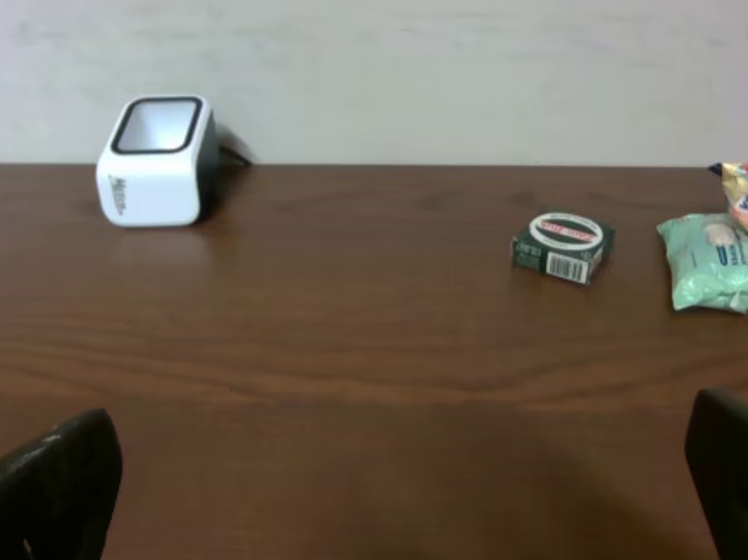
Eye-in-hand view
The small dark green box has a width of seven centimetres.
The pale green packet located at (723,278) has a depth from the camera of thirty-eight centimetres.
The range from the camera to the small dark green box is forty-three centimetres.
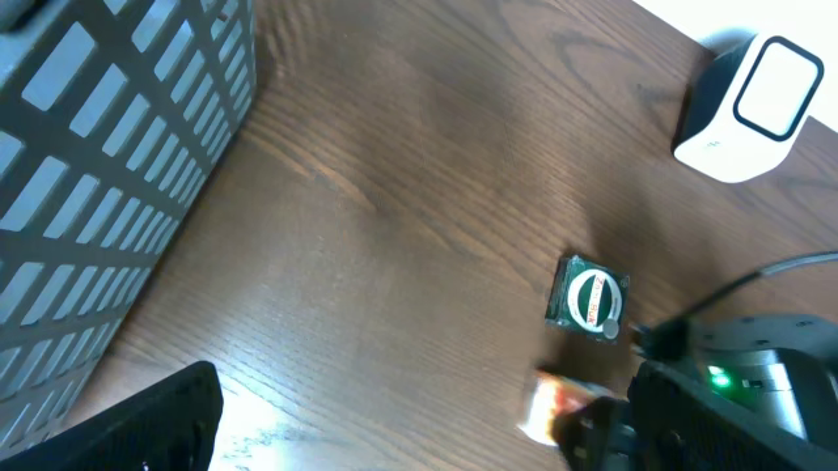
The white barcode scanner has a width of eleven centimetres.
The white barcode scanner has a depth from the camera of forty centimetres.
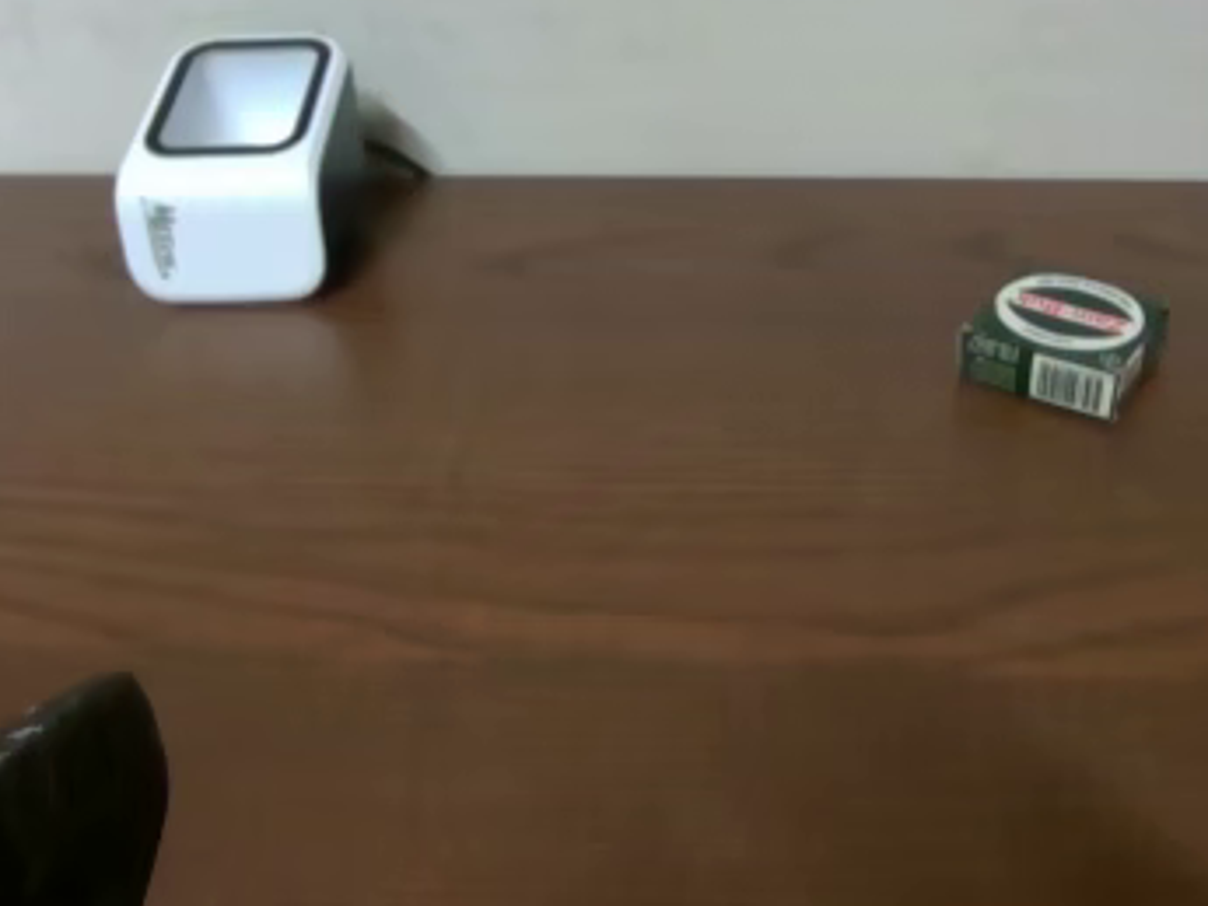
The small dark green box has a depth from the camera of forty-three centimetres.
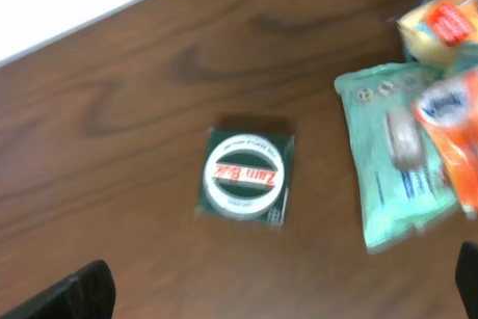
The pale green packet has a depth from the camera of twenty-two centimetres.
